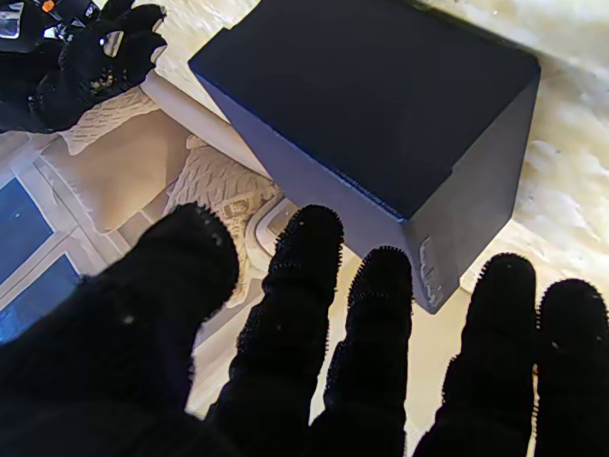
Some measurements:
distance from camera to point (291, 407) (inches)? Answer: 4.0 inches
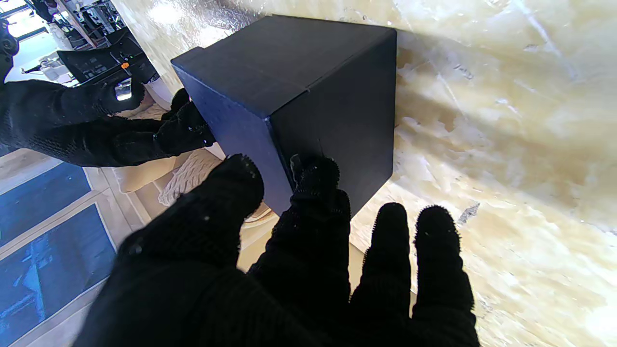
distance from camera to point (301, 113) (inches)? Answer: 4.9 inches
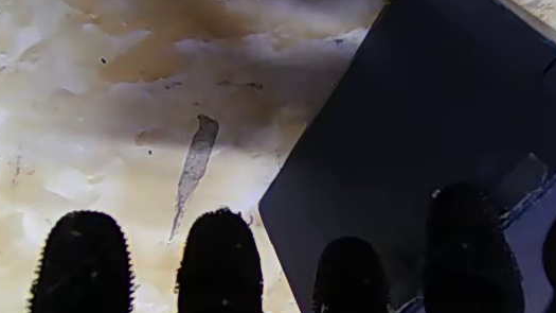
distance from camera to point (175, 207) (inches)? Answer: 9.7 inches
